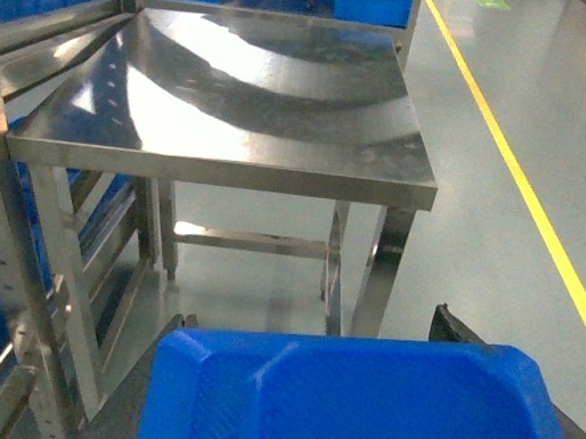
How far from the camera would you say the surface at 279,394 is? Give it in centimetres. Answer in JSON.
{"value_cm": 6.3}
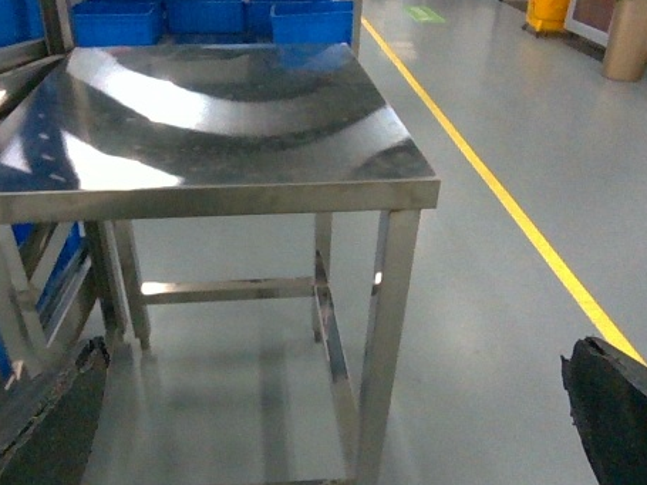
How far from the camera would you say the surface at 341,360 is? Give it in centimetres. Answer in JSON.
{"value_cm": 121.6}
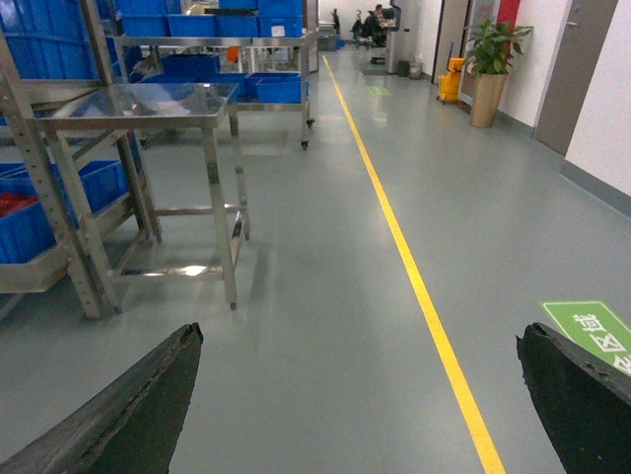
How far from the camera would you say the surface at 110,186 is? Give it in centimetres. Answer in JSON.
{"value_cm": 191.3}
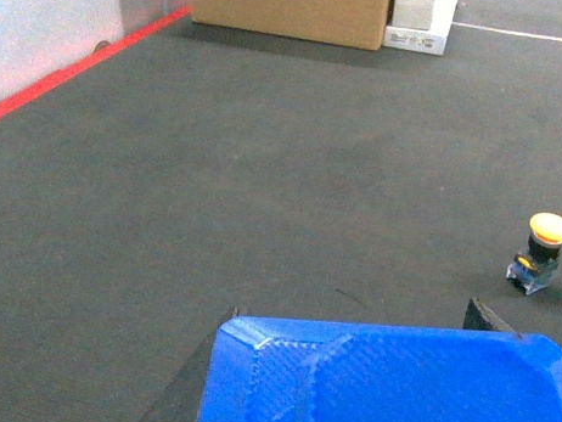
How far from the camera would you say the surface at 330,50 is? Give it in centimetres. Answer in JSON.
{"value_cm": 109.1}
